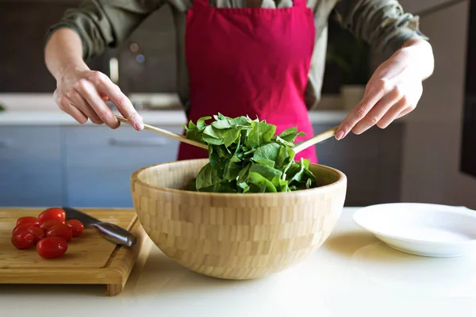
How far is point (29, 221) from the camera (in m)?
0.73
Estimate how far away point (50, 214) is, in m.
0.78
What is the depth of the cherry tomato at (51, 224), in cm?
71.5
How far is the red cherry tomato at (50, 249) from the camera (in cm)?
62.1
